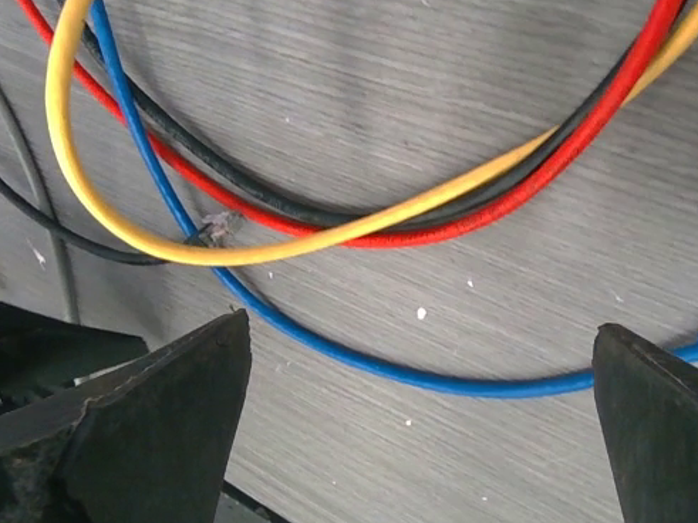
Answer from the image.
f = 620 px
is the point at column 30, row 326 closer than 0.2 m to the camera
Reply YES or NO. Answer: NO.
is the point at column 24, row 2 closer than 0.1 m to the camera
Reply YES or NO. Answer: NO.
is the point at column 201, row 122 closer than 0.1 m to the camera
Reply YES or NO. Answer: NO.
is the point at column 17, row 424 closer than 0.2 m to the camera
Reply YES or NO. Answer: YES.
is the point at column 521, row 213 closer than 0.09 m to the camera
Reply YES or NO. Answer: NO.
